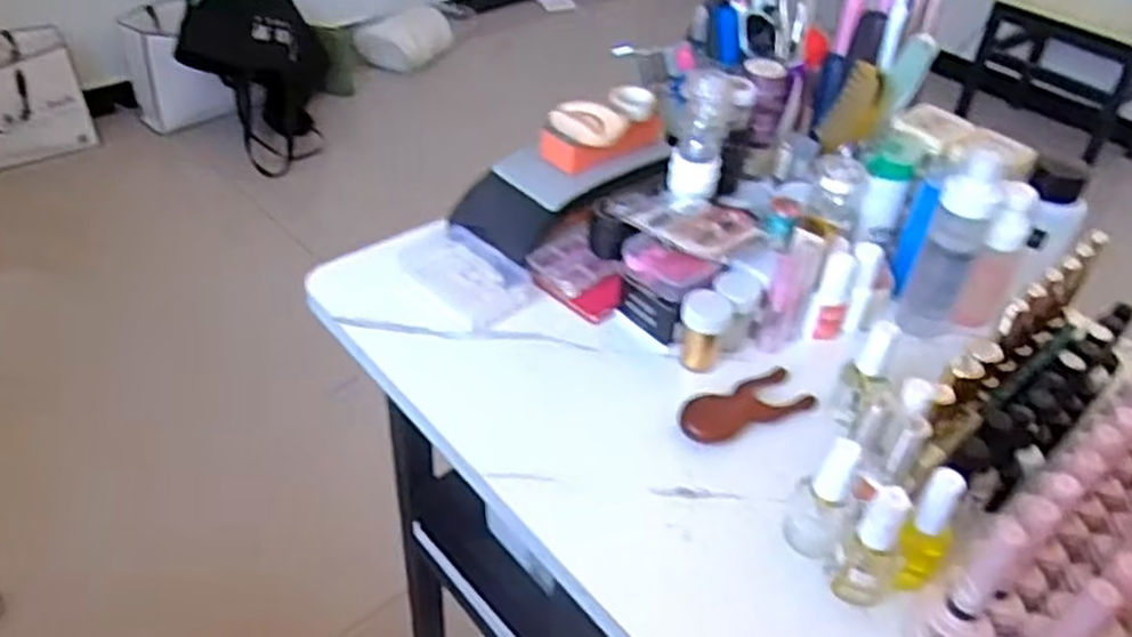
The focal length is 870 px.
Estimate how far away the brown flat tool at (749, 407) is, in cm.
53.6
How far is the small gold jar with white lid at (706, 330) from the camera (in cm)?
57.4
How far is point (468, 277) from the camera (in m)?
0.621
